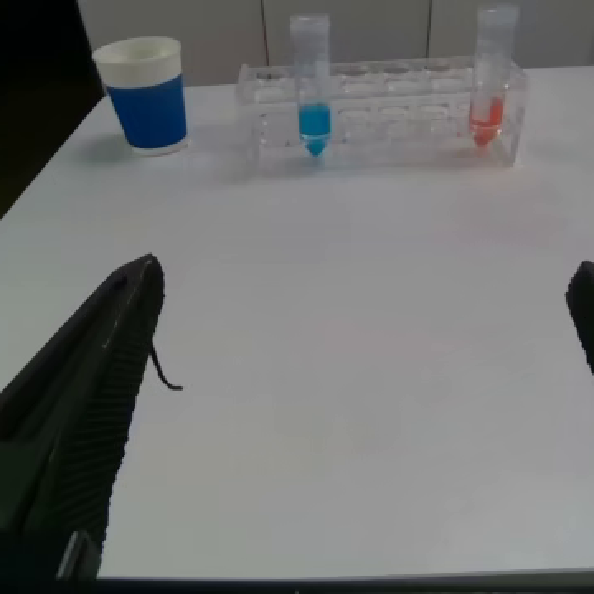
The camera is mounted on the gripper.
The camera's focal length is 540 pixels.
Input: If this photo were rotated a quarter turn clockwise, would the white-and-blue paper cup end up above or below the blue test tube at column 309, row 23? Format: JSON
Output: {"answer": "above"}
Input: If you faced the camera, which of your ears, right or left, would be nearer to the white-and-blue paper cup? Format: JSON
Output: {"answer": "right"}
